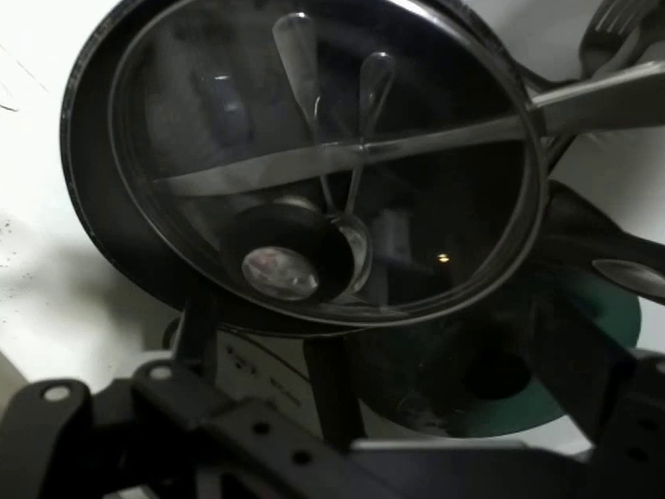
Tell me the distance between the camera and the lid @ <460, 216>.
Answer:
About 0.252 metres
Check whether the width of the dark knob @ <282, 268> is under 0.02 metres. Return a boolean.
Answer:
False
Kindly provide the distance between the knife handle @ <620, 105> and the dark knob @ <282, 268>.
Answer:
About 0.128 metres
